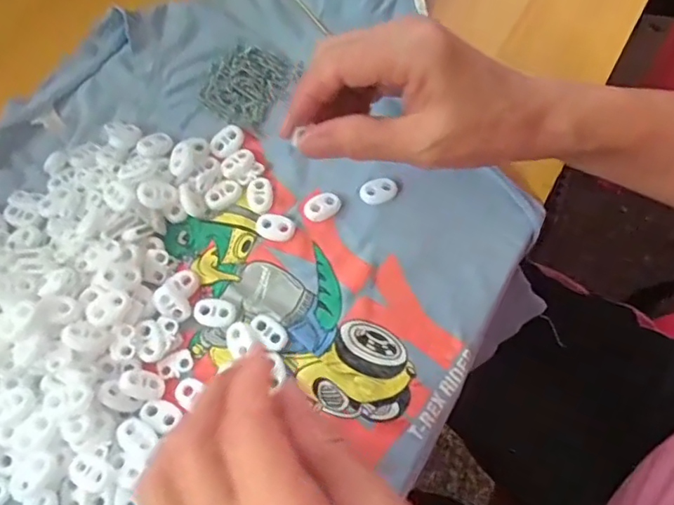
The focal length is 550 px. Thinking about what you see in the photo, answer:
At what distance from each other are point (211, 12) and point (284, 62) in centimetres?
6.3

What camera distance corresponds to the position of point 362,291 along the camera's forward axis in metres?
0.31

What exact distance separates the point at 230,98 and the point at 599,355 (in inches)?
13.95

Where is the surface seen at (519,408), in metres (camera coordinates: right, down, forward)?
(0.161, 0.138, 0.486)

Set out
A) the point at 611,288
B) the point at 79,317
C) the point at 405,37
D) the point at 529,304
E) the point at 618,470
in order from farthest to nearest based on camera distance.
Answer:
the point at 611,288 → the point at 618,470 → the point at 529,304 → the point at 79,317 → the point at 405,37

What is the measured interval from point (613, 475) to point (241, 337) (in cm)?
34.7

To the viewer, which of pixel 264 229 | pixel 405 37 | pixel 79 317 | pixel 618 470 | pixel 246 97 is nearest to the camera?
pixel 405 37

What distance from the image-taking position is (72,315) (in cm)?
28.3

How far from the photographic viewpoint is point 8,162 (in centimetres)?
32.7

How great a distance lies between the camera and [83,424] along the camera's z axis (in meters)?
0.27

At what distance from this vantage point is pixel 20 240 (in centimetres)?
31.0

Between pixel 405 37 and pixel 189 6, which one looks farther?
pixel 189 6

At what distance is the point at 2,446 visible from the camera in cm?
26.9

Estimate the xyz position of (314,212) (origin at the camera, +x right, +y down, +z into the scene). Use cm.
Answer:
(-1.3, -2.3, 32.4)

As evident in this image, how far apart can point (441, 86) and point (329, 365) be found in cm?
15.4

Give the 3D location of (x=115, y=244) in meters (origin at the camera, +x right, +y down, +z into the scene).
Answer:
(-0.121, -0.004, 0.301)

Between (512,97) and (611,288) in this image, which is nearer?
(512,97)

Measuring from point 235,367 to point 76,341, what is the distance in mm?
103

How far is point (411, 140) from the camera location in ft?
0.88

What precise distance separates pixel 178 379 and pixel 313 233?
11.0 cm

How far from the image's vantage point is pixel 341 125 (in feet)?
0.89

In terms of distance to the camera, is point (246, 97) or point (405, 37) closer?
point (405, 37)

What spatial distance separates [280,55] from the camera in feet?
1.23
